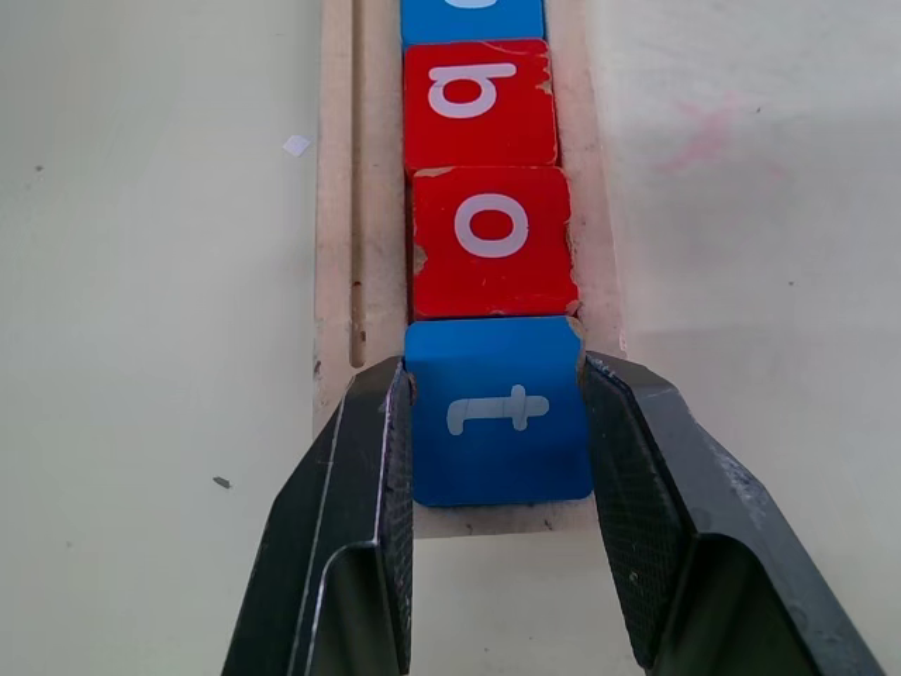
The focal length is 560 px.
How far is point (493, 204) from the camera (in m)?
0.106
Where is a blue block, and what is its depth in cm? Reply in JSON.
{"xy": [483, 372], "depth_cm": 9.4}
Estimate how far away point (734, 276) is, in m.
0.109
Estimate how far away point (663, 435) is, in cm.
6.7
